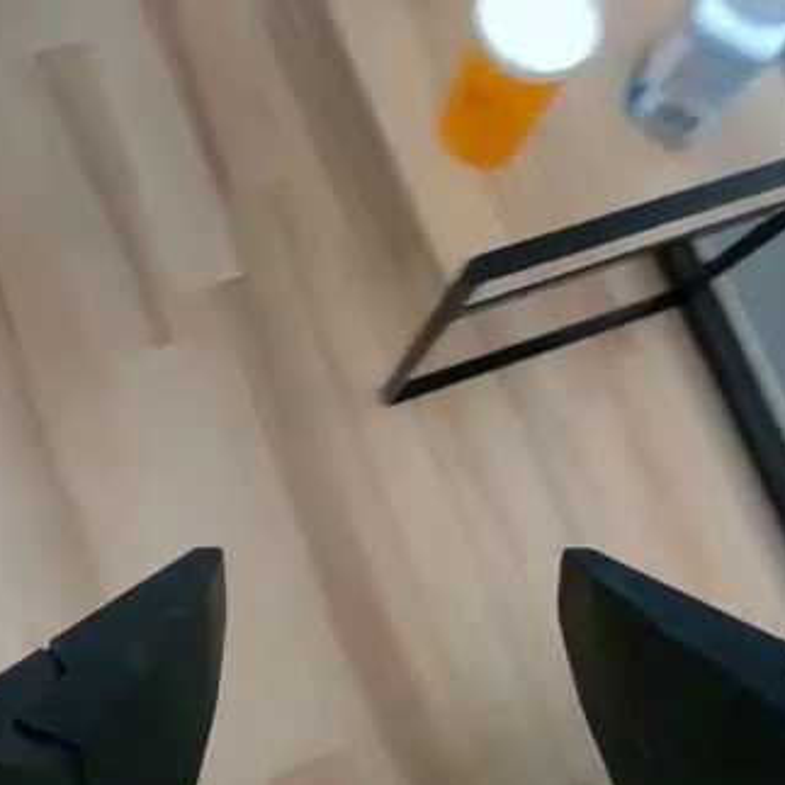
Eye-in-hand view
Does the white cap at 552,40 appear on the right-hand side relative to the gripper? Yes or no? yes
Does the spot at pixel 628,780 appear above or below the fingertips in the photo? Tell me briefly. In the photo, the spot at pixel 628,780 is below the fingertips.
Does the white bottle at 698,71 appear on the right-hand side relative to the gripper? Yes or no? yes
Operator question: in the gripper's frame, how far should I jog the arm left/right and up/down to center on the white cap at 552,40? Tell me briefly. Go 2.7 inches right and 3.6 inches up.
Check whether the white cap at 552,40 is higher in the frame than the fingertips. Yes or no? Yes.
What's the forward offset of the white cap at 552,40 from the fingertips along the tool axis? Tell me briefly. Approx. 8.2 inches.
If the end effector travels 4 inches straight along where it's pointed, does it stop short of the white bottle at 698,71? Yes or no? yes
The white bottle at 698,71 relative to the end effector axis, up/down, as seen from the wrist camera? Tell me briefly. 3.3 inches up in the tool frame.
